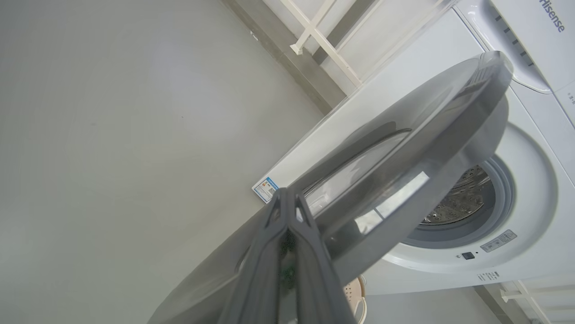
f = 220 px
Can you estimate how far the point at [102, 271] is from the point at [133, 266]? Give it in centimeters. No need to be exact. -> Estimated: 6 centimeters.
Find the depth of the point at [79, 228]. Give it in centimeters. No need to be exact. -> It's about 47 centimeters away.
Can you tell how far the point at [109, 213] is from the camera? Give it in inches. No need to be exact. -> The point at [109, 213] sits about 21 inches away.
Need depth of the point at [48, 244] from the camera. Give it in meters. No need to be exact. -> Looks like 0.43 meters.
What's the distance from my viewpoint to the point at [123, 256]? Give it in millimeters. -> Estimated at 504 millimeters.
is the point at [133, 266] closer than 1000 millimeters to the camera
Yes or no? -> yes
